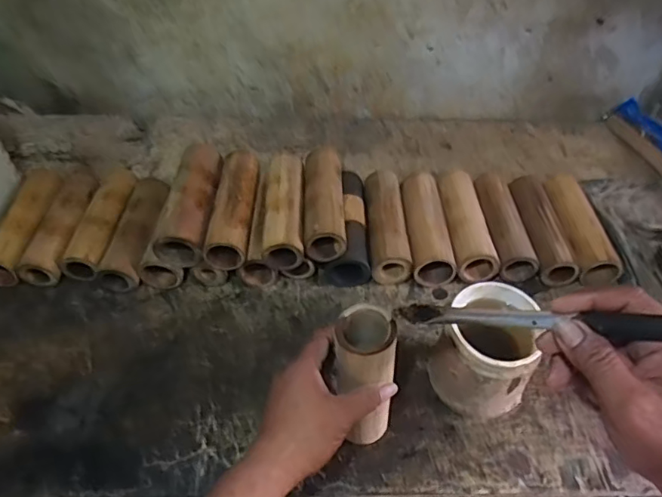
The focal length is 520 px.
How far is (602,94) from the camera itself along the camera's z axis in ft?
3.185

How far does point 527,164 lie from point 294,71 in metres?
0.442

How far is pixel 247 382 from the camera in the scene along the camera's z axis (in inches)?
23.78

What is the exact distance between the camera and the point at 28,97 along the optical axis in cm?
96.7

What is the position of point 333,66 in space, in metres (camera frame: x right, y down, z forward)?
(0.004, -0.325, 0.930)

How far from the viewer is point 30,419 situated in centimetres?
57.7

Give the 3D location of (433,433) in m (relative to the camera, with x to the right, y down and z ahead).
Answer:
(0.110, 0.199, 0.561)

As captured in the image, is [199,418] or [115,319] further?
[115,319]

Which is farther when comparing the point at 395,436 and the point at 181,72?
the point at 181,72

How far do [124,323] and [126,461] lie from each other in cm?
17.8

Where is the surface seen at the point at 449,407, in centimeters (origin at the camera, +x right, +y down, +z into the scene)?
(13.0, 17.5, 57.4)

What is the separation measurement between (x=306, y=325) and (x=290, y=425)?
0.243 metres

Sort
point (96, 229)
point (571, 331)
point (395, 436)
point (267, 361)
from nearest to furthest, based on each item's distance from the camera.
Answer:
point (571, 331) < point (395, 436) < point (267, 361) < point (96, 229)

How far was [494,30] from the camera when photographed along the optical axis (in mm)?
874

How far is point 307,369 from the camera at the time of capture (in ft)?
1.454

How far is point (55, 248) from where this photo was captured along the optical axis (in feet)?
2.242

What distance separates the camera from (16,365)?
61.8cm

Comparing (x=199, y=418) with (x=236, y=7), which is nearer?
(x=199, y=418)

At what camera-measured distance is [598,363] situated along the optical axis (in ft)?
1.014

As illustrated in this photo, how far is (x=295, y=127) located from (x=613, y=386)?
75.7 cm

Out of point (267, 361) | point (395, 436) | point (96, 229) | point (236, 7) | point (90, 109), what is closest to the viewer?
point (395, 436)

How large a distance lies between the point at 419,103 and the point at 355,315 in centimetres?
63.6

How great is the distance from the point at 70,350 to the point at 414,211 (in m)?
0.478
